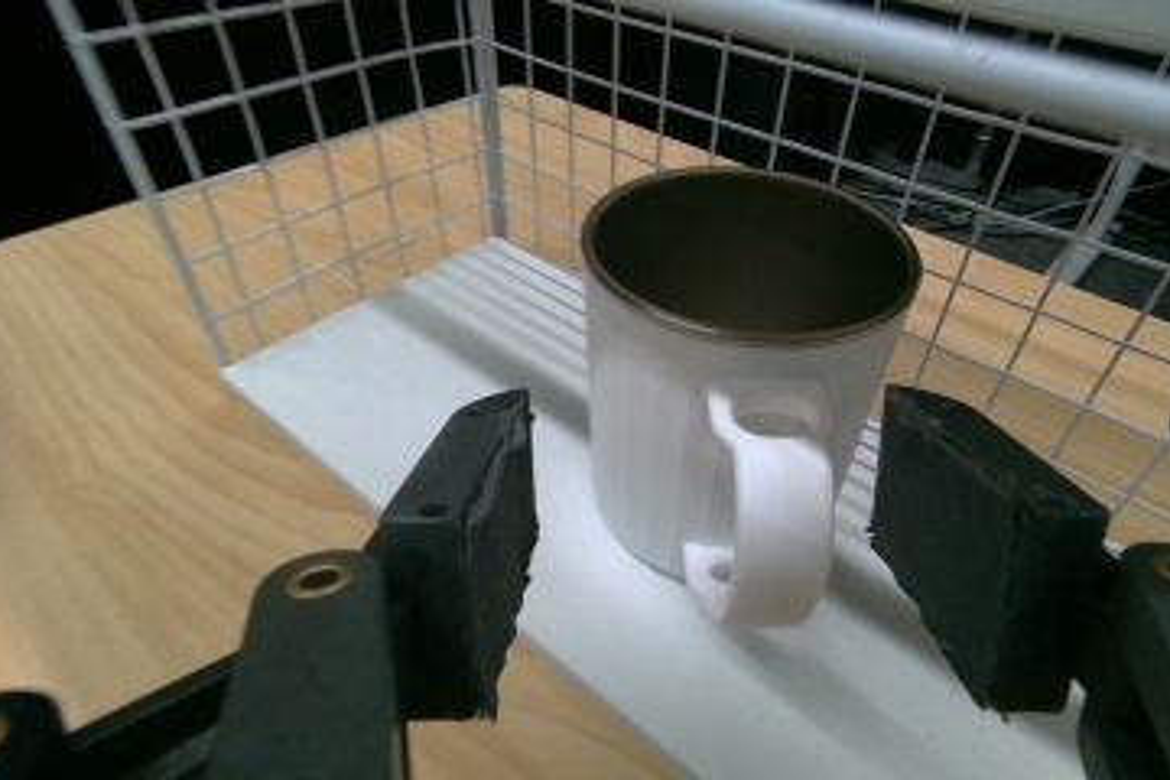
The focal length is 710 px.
**Question:** Does a 37 mm opening suffice to grasp the mug across its width?
**Answer:** no

**Question:** How long is the mug please? (in mm) Roughly is fine.
**Answer:** My estimate is 127 mm.

**Question:** How far is the handle from where the picture was taken? (in mm) Roughly is fine.
**Answer:** That's 146 mm.

**Question:** Give me the depth of the mug. (in mm) Roughly is fine.
**Answer:** Maybe 235 mm.

